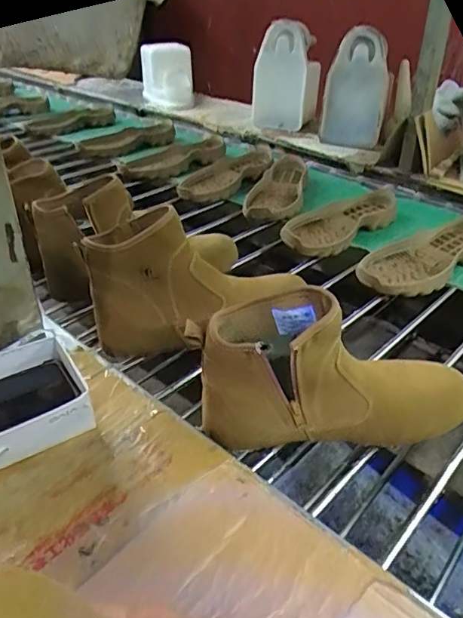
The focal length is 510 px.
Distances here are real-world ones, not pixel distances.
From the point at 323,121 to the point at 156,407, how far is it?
101.8 cm

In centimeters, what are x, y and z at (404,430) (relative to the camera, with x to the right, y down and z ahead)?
(16.8, 11.8, 49.7)

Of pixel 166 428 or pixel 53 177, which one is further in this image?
pixel 53 177

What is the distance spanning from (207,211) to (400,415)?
25.18 inches

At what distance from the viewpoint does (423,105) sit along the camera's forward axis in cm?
104.8

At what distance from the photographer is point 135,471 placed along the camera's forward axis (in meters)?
0.459

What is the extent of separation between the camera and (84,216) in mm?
695

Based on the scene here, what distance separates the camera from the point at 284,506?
427mm

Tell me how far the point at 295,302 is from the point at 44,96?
1457mm

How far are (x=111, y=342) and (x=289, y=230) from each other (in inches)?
16.21

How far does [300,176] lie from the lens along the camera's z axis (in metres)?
1.087

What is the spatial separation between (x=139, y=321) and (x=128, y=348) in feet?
0.120

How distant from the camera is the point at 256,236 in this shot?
0.970 m

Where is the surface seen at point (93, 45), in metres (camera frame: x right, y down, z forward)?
(-0.132, -0.252, 0.484)

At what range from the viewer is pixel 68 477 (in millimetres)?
449

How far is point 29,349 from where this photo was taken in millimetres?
521

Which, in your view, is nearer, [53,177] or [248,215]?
[53,177]

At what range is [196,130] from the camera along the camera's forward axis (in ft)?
4.884

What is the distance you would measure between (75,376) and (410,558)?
30.56 inches

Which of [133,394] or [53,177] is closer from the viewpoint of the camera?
[133,394]

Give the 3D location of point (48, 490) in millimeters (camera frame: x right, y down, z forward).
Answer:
(-158, 156, 439)

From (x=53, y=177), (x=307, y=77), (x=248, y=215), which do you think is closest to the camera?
(x=53, y=177)

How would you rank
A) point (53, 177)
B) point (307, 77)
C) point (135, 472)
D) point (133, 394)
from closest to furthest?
point (135, 472), point (133, 394), point (53, 177), point (307, 77)
